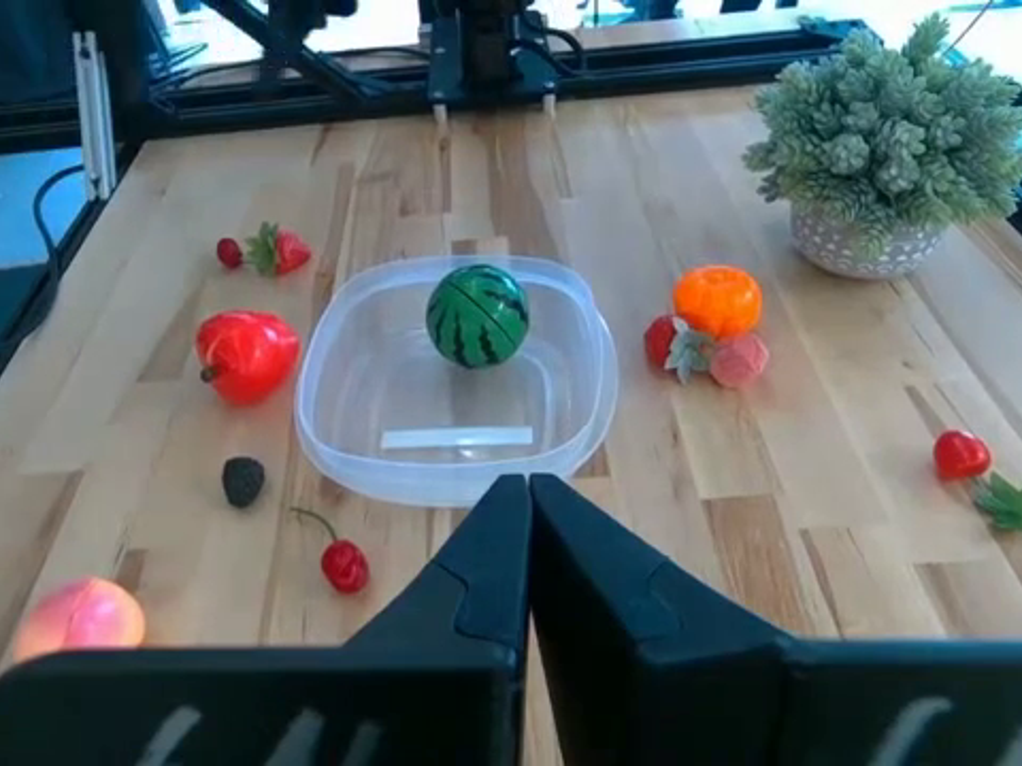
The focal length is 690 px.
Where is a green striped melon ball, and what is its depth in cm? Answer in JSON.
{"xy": [477, 305], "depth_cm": 38.8}
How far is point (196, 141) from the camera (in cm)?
72.0
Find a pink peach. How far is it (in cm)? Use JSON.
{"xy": [88, 615], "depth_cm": 30.5}
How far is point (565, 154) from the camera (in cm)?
63.7
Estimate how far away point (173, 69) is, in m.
0.74
